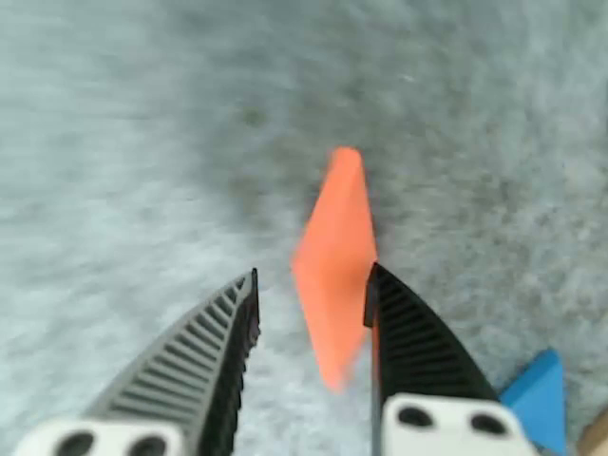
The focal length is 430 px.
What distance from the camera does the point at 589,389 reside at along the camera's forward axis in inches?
6.52

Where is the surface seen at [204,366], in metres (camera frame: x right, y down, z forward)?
(-0.018, 0.029, 0.089)

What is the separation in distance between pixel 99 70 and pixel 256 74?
4.2cm

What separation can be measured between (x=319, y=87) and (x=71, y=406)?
148 millimetres

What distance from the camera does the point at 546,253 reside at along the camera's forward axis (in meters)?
0.142

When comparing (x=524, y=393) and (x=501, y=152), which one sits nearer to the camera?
(x=501, y=152)

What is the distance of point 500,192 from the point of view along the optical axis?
133 mm

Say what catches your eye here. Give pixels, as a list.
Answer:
- orange parallelogram (332, 238)

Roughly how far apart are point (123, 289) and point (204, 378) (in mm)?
71

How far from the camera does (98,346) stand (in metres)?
0.153

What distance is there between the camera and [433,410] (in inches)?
2.91

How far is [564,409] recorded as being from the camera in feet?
0.554

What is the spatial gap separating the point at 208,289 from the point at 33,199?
0.194 feet

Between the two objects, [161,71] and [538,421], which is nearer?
[161,71]

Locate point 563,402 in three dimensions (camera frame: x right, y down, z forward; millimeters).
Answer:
(104, 69, 166)

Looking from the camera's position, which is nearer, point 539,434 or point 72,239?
point 72,239

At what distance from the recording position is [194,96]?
120 millimetres

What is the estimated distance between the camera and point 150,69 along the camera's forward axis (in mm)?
117
